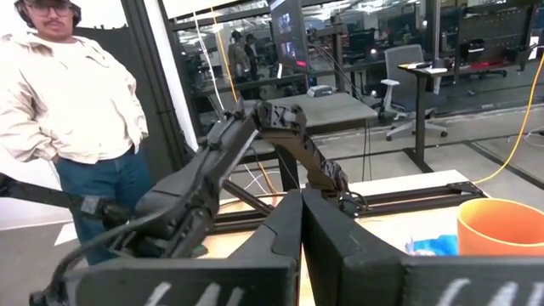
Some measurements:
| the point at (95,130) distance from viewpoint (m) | 1.119 |
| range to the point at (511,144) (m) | 2.731 |
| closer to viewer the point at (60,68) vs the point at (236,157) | point at (236,157) |
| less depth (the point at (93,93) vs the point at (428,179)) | point at (428,179) |
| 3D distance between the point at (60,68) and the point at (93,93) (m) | 0.130 |
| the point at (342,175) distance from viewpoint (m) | 0.719 |
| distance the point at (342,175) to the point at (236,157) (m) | 0.442 |
